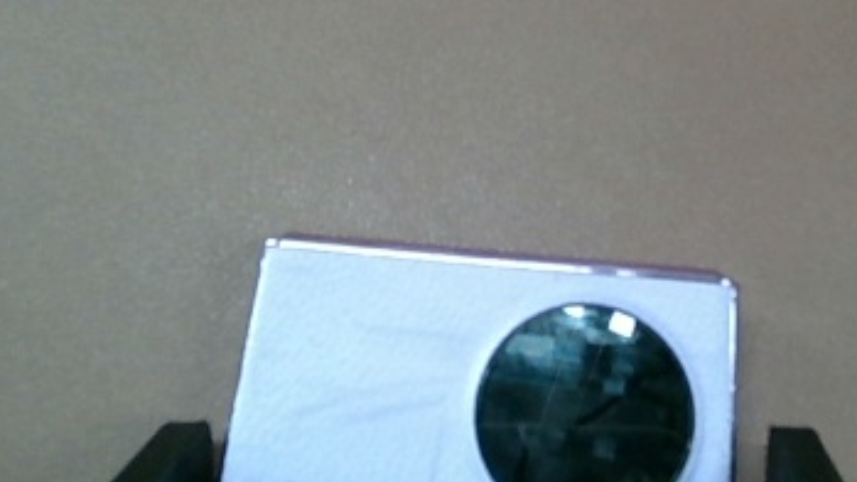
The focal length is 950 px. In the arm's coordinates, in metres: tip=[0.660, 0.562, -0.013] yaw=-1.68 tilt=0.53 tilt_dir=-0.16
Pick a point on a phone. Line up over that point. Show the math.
Phone: pixel (475, 468)
Going straight down, the gripper lands at: (501, 451)
Error right in the picture ≈ -0.004 m
Error up in the picture ≈ -0.004 m
Picture right, in the arm's axes = (cos(yaw), sin(yaw)) = (cos(-1.68), sin(-1.68)) = (-0.109, -0.994)
Picture up, in the arm's axes = (-sin(yaw), cos(yaw)) = (0.994, -0.109)
Move = error right × picture right + error up × picture up = -0.004 × (-0.109, -0.994) + (-0.004) × (0.994, -0.109) = (-0.004, 0.004) m
New position = tip + move = (0.660, 0.562) + (-0.004, 0.004) = (0.656, 0.566) m
Distance to move = √((-0.004)² + 0.004²) = 0.006 m
Lined up before moving (within 0.02 m)? 0.006 < 0.02, so yes
